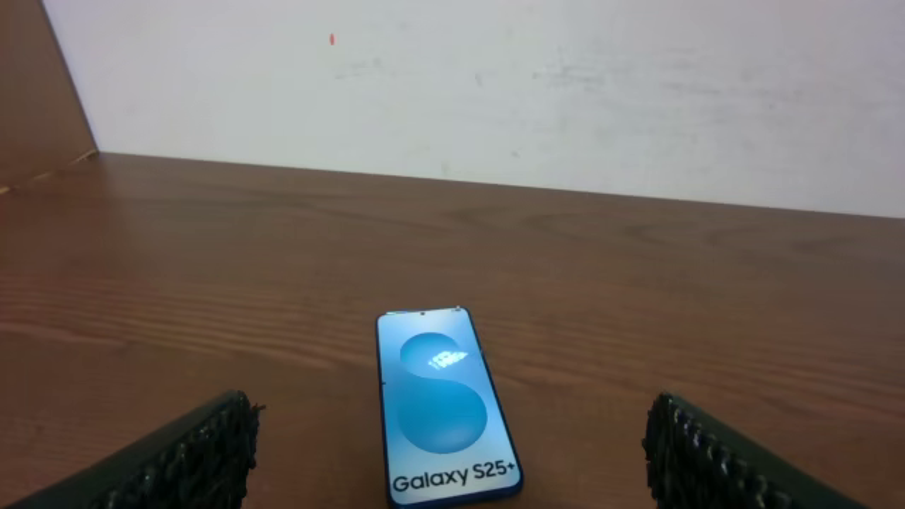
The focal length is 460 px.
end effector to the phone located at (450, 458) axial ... 11.2 centimetres
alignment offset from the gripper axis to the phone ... left: 0.2 centimetres, down: 14.6 centimetres
